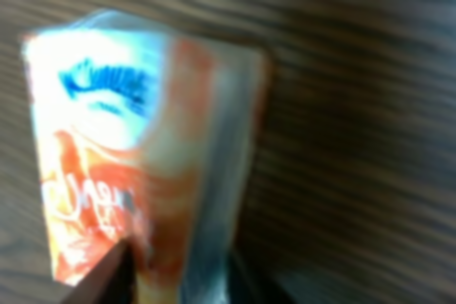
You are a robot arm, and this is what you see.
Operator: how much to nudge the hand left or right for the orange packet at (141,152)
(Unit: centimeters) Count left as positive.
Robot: 0.8
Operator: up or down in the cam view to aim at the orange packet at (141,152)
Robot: up
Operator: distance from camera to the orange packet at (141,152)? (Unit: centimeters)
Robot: 7.0
